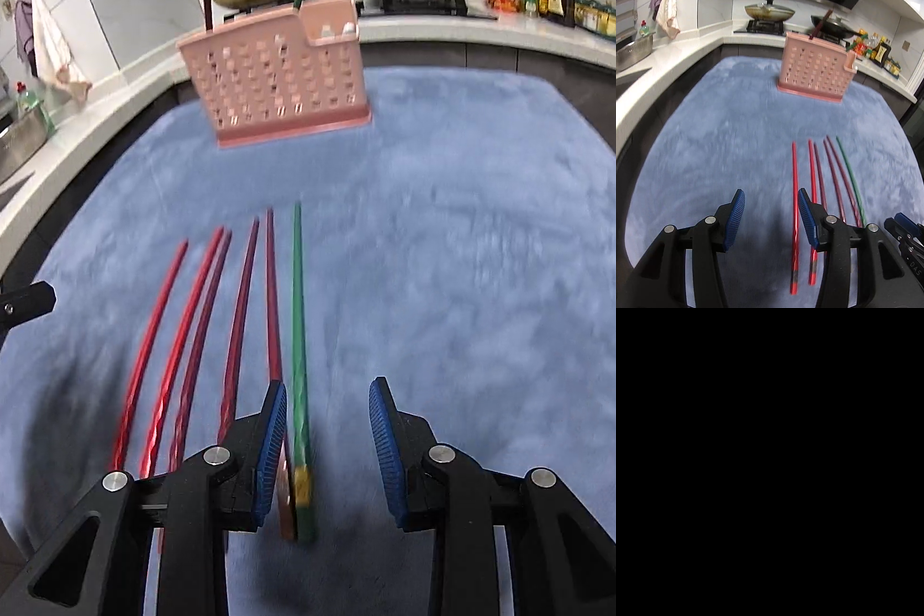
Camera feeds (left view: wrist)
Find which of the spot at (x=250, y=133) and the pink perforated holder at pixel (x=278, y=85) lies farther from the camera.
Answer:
The spot at (x=250, y=133)
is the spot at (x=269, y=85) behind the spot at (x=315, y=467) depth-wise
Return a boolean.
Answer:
True
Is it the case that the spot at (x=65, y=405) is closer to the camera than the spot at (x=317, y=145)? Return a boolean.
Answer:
True
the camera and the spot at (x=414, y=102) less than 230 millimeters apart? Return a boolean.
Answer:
False
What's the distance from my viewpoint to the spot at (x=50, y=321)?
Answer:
Around 282 millimeters
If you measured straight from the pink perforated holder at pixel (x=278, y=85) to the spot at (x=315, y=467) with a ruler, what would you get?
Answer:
Around 342 millimeters
